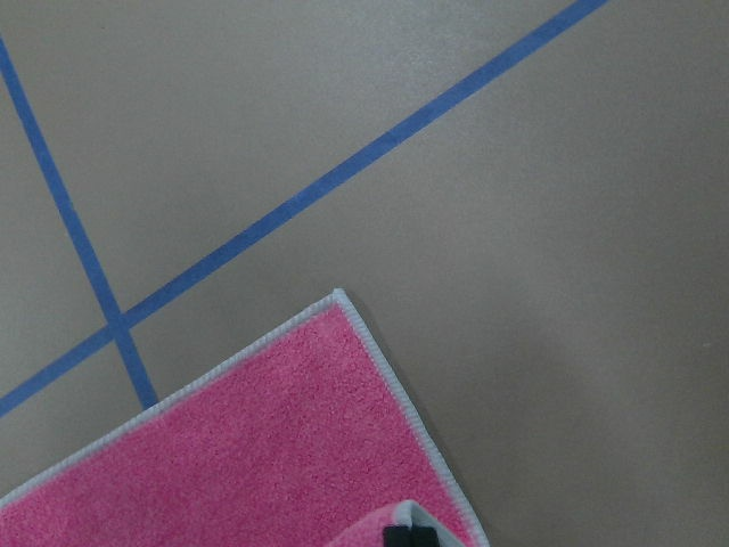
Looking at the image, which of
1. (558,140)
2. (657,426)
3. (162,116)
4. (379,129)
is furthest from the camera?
(162,116)

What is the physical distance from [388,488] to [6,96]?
14.05 inches

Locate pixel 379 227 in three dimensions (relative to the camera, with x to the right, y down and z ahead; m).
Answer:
(0.008, -0.023, 0.272)

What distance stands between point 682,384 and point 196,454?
230 millimetres

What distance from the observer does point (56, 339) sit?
30.7 centimetres

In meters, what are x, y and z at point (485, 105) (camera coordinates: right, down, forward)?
(0.062, -0.086, 0.270)

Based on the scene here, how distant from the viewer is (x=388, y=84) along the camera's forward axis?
286 mm

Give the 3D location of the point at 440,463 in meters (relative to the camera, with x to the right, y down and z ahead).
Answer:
(0.034, 0.087, 0.240)

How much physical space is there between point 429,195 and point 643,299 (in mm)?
110

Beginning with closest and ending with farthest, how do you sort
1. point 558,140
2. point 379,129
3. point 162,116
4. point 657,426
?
point 657,426 < point 558,140 < point 379,129 < point 162,116

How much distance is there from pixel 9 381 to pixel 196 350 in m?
0.124

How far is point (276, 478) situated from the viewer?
255 mm

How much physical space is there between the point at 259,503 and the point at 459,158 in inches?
7.77

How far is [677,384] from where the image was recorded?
8.87 inches

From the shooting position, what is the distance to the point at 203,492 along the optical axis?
26.2 cm

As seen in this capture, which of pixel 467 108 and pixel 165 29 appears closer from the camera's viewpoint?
pixel 467 108

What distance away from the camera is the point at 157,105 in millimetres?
323

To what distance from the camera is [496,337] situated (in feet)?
0.811

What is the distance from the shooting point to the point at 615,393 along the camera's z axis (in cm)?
23.0

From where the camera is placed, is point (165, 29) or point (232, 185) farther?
point (165, 29)

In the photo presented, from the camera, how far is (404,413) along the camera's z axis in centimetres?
24.8

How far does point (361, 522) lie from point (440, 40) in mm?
247

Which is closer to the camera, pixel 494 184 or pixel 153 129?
pixel 494 184
